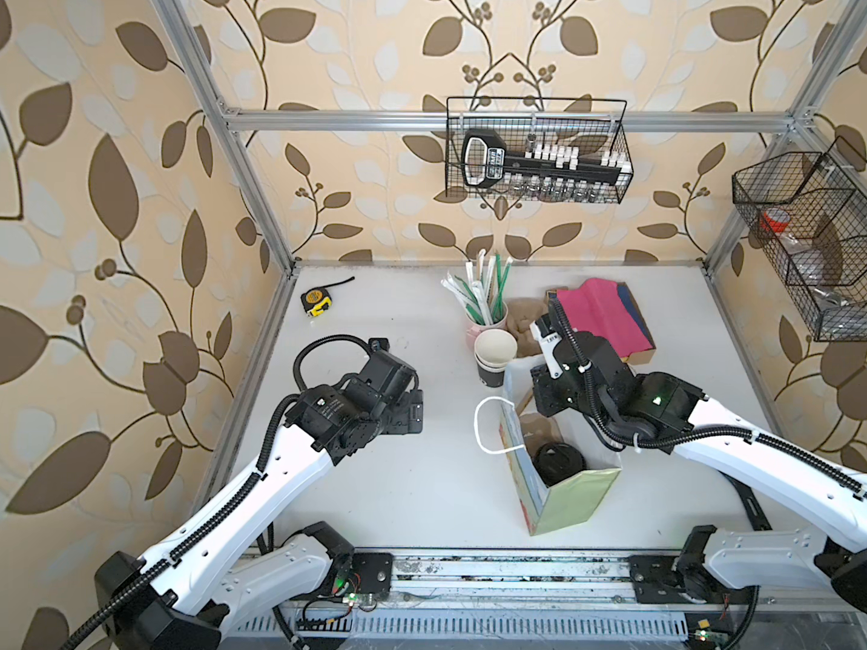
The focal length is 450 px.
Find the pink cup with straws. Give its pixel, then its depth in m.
(484, 308), 0.891 m
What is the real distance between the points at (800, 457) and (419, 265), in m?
0.952
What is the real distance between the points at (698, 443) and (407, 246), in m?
0.914
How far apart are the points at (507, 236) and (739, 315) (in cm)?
63.6
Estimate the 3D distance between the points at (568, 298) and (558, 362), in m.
0.570
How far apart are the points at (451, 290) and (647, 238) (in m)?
0.595
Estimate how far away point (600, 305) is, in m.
1.036
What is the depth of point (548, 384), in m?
0.649
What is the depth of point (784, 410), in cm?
99.3
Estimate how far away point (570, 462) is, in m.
0.736
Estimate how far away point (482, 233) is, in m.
1.185
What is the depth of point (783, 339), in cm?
100.3
